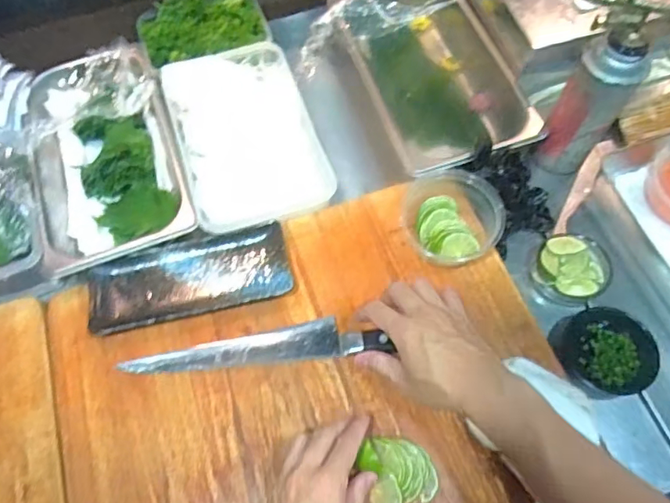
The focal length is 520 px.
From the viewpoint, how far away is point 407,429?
506mm

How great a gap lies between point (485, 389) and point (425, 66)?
0.472 meters

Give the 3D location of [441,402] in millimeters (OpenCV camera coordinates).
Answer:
(86, 123, 432)

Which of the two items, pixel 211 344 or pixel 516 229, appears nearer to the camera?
pixel 211 344

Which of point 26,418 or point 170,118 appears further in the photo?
point 170,118

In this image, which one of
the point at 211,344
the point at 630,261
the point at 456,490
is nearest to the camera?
the point at 456,490

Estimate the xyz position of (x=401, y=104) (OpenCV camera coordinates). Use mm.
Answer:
(87, -195, 693)

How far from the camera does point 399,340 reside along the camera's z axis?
45.4 cm

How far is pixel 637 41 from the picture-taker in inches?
19.92

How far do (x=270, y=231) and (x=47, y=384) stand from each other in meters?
0.278

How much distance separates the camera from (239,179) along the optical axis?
606mm

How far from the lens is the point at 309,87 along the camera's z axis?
0.742 metres

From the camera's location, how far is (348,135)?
72.7 centimetres

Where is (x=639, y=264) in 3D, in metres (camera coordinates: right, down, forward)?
(0.344, 0.014, 0.609)

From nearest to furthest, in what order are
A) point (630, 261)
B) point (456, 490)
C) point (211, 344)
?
point (456, 490), point (211, 344), point (630, 261)

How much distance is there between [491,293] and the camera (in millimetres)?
557

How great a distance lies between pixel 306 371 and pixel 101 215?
0.318 metres

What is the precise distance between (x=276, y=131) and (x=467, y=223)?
0.837 ft

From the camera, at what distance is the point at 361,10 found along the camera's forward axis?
69.1 centimetres

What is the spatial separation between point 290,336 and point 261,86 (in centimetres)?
32.4

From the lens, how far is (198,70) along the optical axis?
2.104 ft

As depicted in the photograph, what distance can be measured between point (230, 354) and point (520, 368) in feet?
0.933

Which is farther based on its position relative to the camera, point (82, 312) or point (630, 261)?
point (630, 261)
